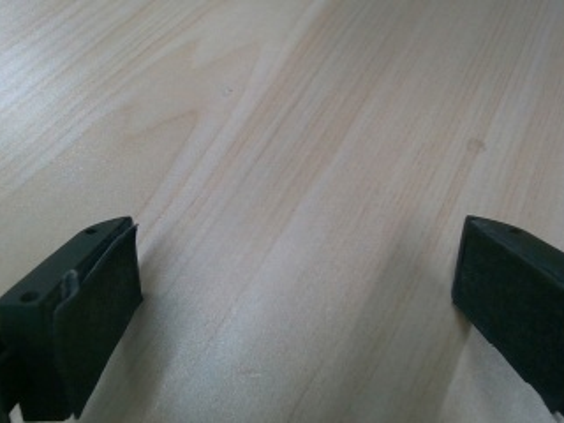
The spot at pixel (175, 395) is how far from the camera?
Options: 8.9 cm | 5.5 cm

8.9 cm

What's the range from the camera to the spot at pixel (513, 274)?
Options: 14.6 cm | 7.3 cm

7.3 cm

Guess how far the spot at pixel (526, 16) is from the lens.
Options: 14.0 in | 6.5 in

6.5 in

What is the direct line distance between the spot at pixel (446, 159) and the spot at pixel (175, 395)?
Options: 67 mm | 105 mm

105 mm

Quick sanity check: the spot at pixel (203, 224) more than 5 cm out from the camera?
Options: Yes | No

Yes

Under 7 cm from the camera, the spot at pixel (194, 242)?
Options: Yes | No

No

